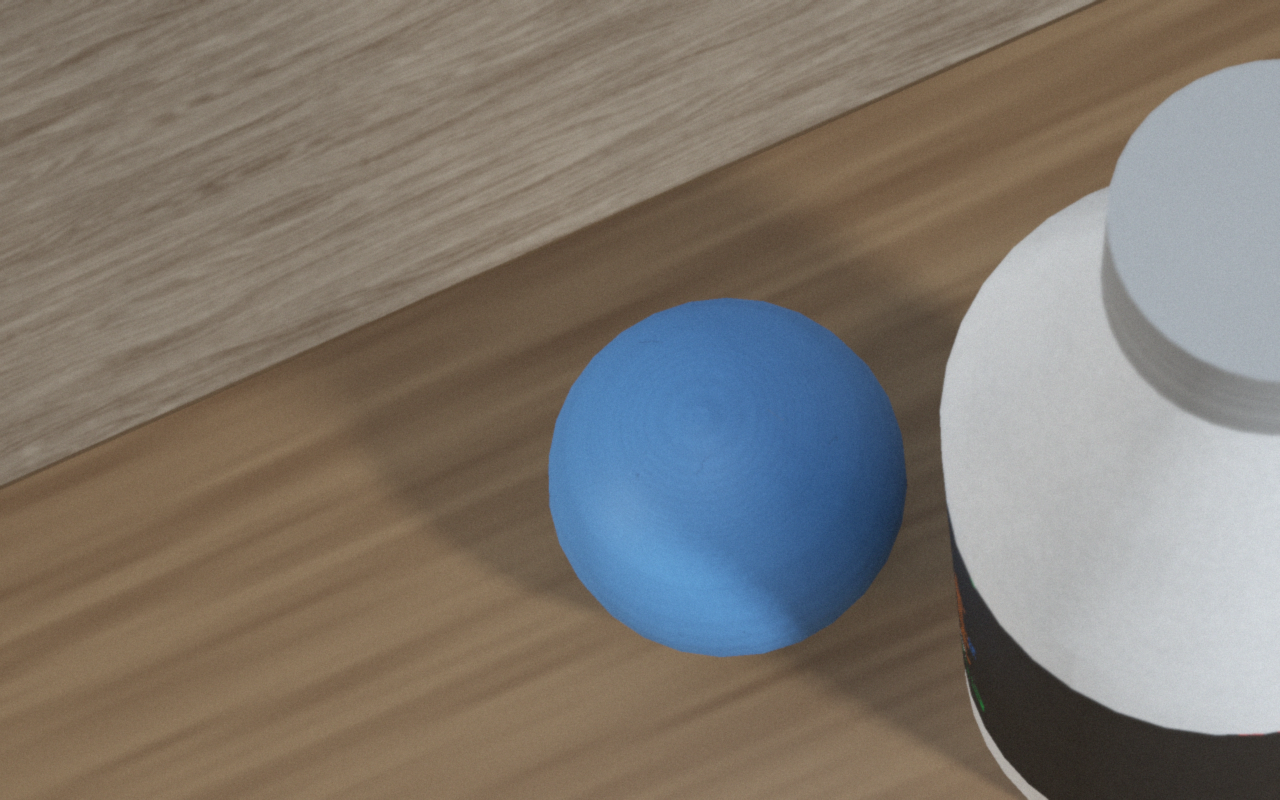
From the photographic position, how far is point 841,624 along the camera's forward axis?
1.076ft

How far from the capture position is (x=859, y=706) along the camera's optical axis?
1.058ft

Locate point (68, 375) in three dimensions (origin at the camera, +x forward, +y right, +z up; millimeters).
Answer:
(1427, -417, 18)

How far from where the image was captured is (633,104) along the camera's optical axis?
142.3 cm

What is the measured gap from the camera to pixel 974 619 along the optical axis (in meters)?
0.243

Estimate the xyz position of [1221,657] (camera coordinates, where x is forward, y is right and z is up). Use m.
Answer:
(0.196, 0.058, -0.026)

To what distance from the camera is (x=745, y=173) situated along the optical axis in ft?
1.184

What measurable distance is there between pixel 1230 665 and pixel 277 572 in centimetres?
19.7

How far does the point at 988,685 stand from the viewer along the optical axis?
0.267m

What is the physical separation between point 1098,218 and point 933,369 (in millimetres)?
140

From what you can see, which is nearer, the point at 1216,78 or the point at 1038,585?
the point at 1216,78

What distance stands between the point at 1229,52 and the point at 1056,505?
0.184 meters

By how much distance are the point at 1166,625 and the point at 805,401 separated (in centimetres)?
9.9

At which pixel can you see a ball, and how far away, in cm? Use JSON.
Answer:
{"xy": [727, 477], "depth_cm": 28.2}

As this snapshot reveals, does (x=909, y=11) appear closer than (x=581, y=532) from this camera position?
No

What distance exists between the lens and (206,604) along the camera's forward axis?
1.148 feet

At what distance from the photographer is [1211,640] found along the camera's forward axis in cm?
19.5
